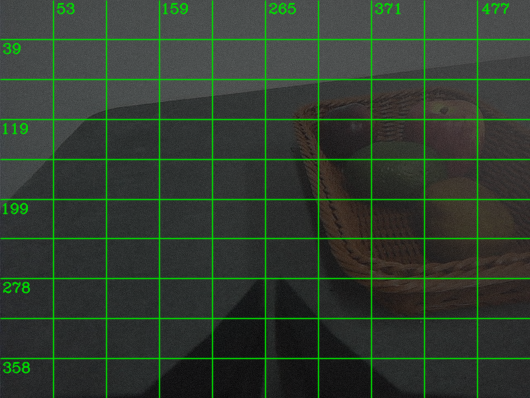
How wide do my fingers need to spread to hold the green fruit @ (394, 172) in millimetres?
56 millimeters
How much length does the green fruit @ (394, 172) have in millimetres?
86 millimeters
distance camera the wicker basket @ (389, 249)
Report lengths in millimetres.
289 millimeters
